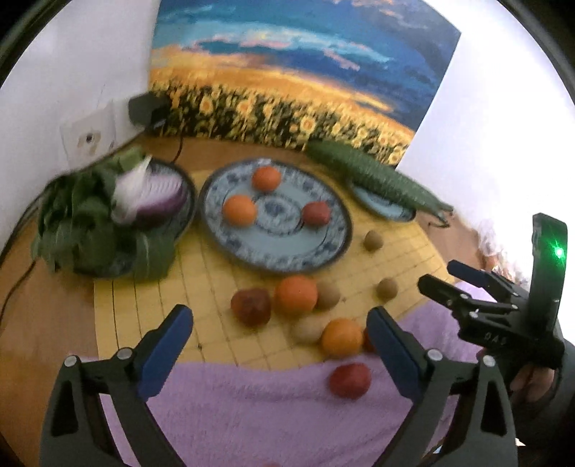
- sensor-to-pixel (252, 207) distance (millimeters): 215
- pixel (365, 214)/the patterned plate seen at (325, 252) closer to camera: patterned plate seen at (325, 252)
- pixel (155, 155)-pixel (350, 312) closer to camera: pixel (350, 312)
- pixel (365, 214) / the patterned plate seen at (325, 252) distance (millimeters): 123
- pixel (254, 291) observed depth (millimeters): 168
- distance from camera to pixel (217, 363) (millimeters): 150
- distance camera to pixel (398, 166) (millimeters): 407
